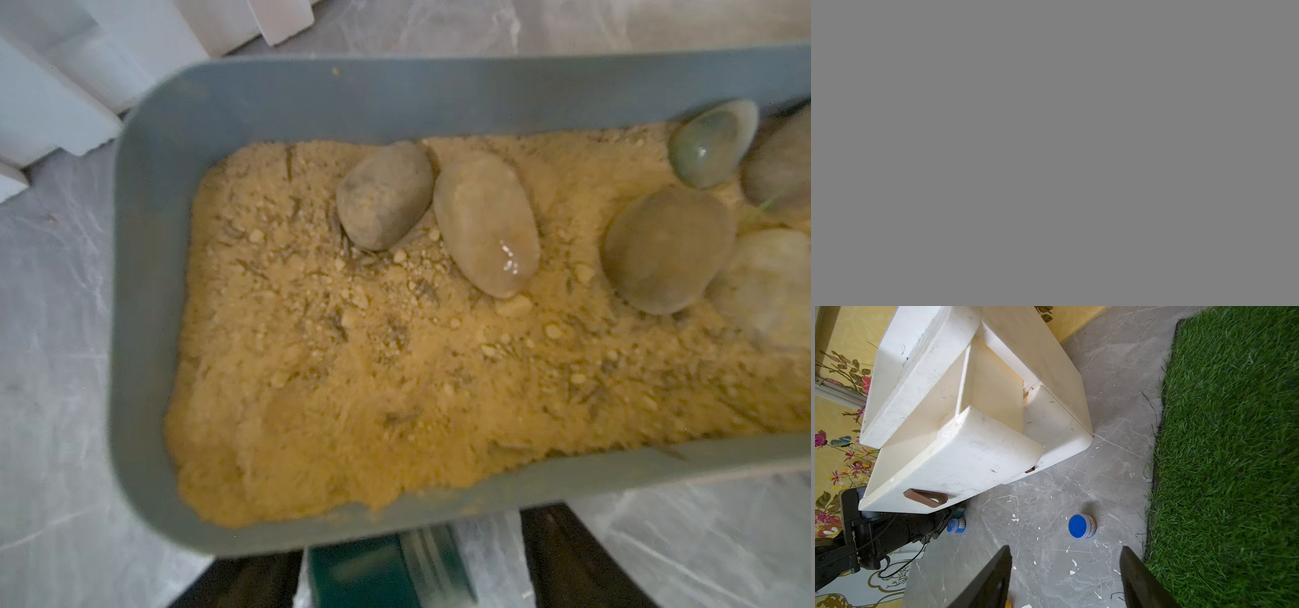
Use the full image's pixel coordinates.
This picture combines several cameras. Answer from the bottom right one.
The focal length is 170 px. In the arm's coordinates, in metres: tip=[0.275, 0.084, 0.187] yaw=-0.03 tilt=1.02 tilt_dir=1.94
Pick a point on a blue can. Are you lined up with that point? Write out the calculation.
Blue can: pixel (956, 525)
Spot straight below the gripper: (1130, 548)
Gap right in the picture ~ -0.418 m
Gap up in the picture ~ 0.039 m
Picture right, in the arm's axes = (cos(yaw), sin(yaw)) = (cos(-0.03), sin(-0.03)) = (1.000, -0.030)
Picture up, in the arm's axes = (-sin(yaw), cos(yaw)) = (0.030, 1.000)
Move = gap right * picture right + gap up * picture up = -0.418 * (1.000, -0.030) + 0.039 * (0.030, 1.000) = (-0.417, 0.052) m
New position = tip + move = (0.275, 0.084) + (-0.417, 0.052) = (-0.142, 0.136) m
Length of the move = sqrt((-0.417)**2 + 0.052**2) = 0.420 m
Lined up (within 0.02 m)? 0.420 >= 0.02, so no
